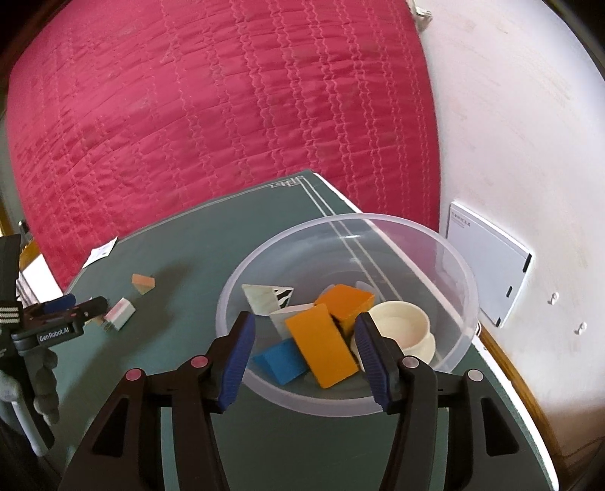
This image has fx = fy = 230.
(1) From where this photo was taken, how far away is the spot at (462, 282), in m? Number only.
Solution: 0.163
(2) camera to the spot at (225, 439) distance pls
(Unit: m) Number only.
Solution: 0.124
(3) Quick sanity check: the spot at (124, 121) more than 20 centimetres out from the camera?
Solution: yep
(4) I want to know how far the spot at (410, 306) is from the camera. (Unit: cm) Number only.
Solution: 16.1
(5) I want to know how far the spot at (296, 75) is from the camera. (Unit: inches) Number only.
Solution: 19.8
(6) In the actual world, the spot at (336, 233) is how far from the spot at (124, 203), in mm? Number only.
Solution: 678
